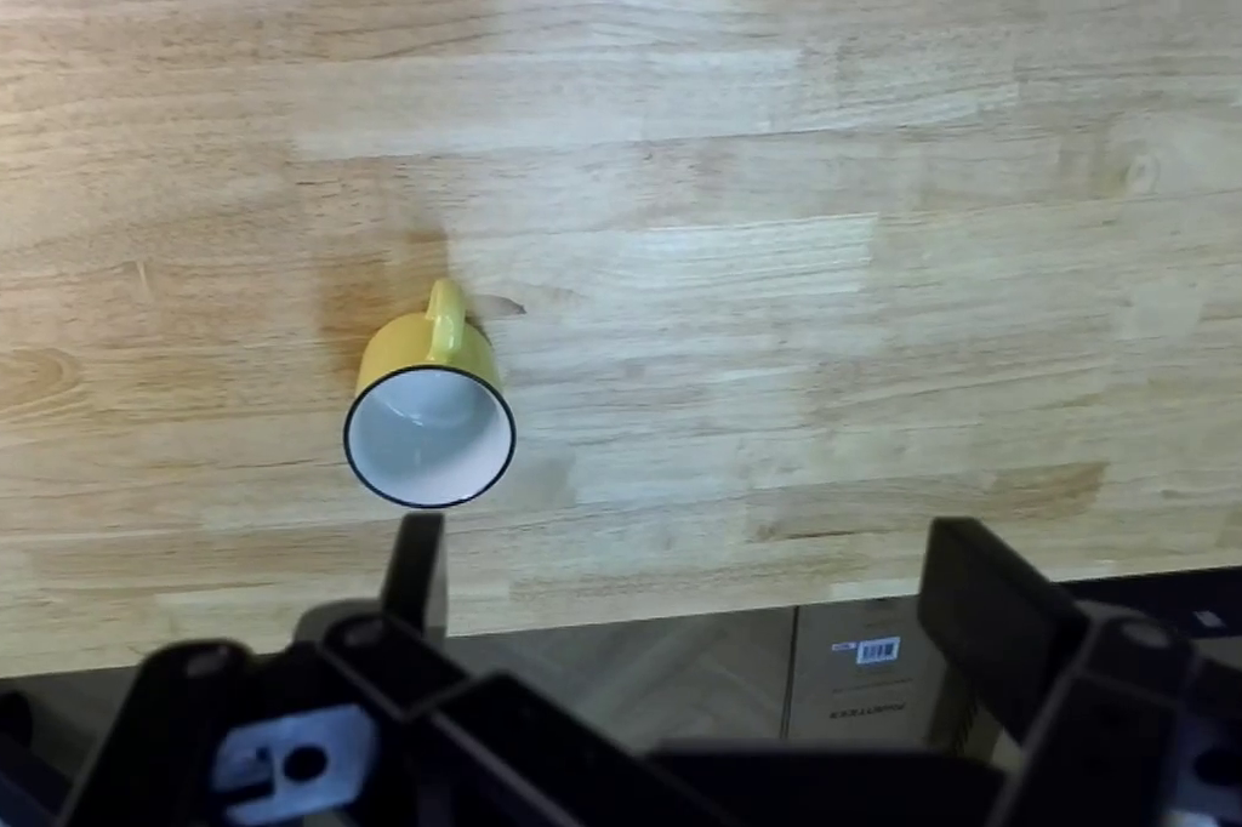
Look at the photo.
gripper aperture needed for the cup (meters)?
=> 0.097 metres.
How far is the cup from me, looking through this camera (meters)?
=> 0.570 metres.
